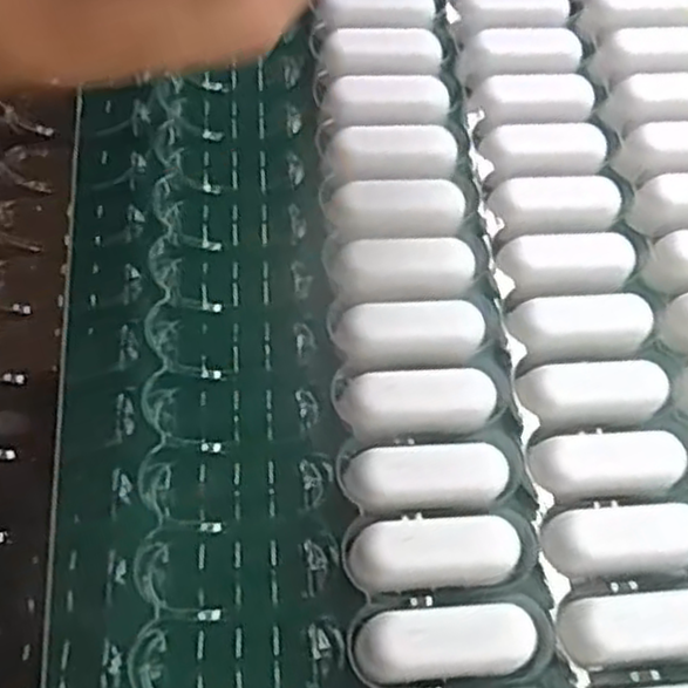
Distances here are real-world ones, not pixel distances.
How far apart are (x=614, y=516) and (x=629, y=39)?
25.0 centimetres

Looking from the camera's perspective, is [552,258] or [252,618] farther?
[552,258]

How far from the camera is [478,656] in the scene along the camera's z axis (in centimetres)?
31.4

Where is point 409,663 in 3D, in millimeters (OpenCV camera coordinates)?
(24, 112, 314)

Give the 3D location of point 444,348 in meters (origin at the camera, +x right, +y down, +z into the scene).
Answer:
(0.043, 0.001, 0.362)

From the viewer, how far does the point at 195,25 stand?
29.4 centimetres

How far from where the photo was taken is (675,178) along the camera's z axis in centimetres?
39.8

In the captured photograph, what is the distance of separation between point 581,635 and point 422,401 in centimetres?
10.3

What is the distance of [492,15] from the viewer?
42.8cm

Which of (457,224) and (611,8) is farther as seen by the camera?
(611,8)

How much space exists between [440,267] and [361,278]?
36 millimetres

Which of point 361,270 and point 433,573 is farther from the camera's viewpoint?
point 361,270

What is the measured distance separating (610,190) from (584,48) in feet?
0.310

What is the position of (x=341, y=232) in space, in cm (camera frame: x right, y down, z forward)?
(-0.1, -5.2, 38.2)

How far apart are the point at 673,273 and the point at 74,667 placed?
0.300 m

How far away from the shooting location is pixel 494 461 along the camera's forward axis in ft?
1.119

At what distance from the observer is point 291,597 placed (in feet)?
1.116

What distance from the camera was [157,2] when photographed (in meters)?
0.287

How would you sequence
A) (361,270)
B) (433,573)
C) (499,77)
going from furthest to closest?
(499,77) > (361,270) > (433,573)

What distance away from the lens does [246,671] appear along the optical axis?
1.078 feet

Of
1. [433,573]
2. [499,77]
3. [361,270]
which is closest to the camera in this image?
[433,573]

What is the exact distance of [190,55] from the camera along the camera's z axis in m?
0.304

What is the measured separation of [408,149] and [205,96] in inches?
4.31
